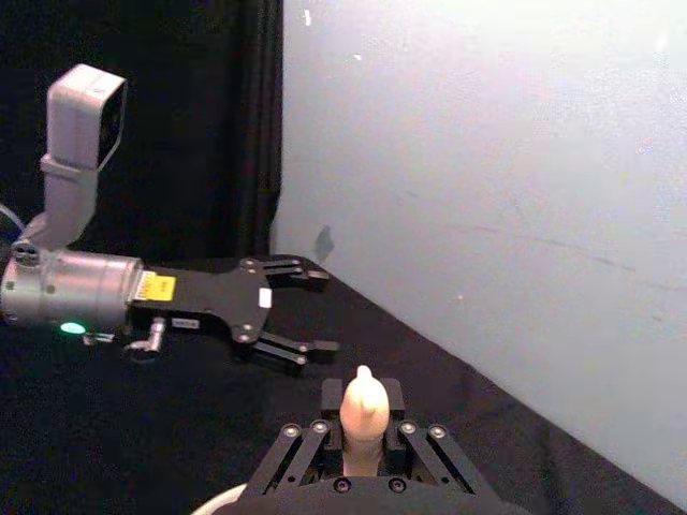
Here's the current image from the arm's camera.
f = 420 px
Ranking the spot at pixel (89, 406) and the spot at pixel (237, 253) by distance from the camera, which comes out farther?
spot at pixel (237, 253)
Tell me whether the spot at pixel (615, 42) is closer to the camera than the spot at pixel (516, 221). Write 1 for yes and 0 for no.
1
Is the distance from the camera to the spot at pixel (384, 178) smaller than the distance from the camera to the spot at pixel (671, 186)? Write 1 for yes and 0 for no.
0
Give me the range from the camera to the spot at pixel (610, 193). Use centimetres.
37.6
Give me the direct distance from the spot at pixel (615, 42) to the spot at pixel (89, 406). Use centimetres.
56.5
